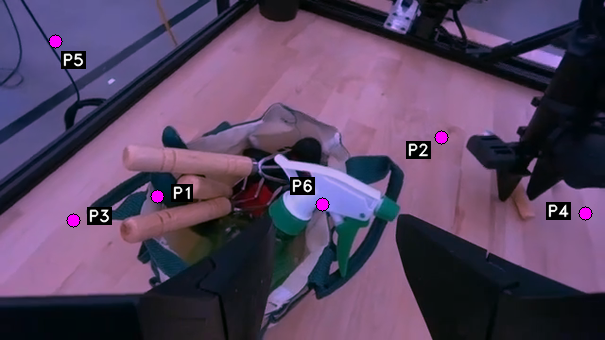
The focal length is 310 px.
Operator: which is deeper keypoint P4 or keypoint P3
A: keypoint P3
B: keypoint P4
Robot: B
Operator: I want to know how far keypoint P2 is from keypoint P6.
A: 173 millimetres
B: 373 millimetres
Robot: B
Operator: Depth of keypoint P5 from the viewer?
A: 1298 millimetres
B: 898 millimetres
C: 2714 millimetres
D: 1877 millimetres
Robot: D
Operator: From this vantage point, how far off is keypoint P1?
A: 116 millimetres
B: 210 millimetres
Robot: B
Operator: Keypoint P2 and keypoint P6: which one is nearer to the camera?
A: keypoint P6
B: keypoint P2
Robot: A
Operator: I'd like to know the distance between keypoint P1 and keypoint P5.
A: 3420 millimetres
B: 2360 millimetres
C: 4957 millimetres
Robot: B
